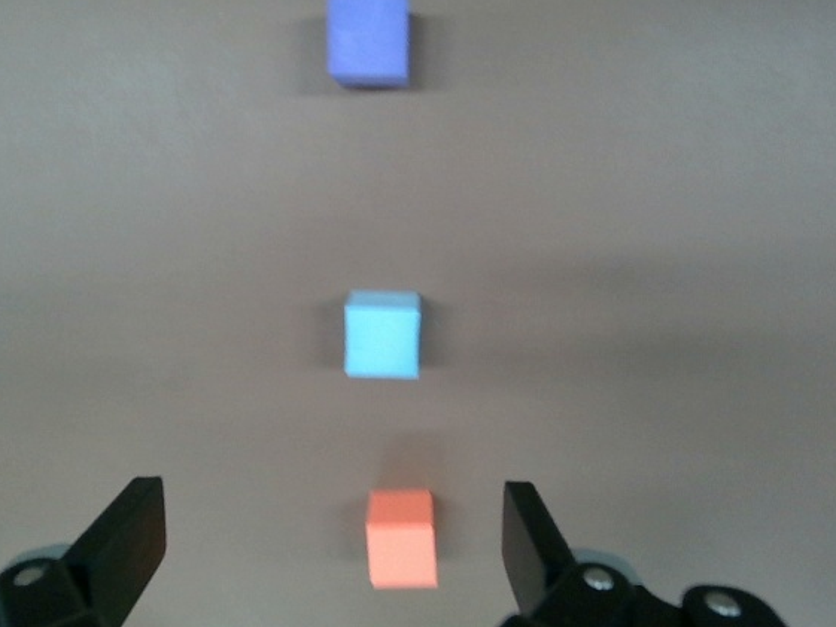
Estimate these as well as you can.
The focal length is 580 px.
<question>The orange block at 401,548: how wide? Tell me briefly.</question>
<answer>61 mm or so.</answer>
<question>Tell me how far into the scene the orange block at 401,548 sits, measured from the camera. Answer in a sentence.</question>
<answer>Its depth is about 526 mm.</answer>
